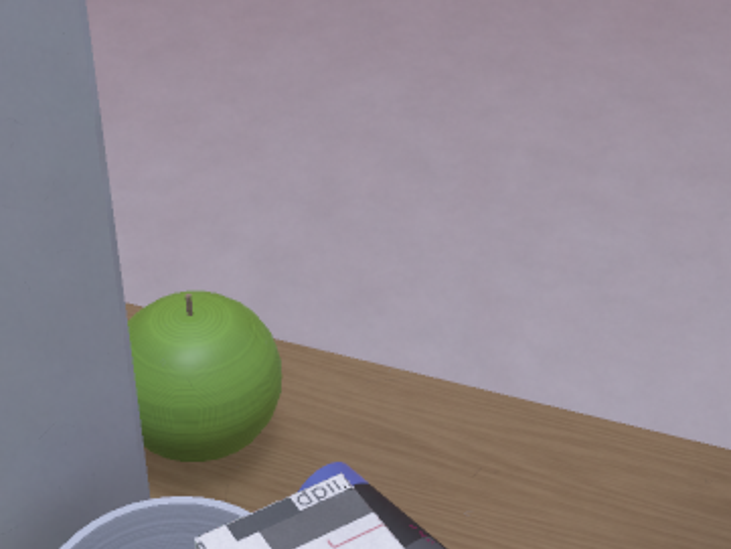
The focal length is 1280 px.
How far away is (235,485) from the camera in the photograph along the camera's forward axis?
54.5 centimetres

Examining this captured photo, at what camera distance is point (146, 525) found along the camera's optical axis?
1.374 ft

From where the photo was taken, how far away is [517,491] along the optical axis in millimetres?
546

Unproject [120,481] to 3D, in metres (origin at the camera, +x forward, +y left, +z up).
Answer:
(0.440, 0.085, -0.072)

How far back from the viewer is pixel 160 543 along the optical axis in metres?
0.424

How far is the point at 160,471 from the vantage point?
0.550 m

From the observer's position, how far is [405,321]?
5.912 feet

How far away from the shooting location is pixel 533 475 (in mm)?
553

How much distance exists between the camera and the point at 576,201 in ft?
6.703

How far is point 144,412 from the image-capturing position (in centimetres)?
51.7

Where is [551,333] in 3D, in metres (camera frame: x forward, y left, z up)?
(1.787, -0.259, -0.082)
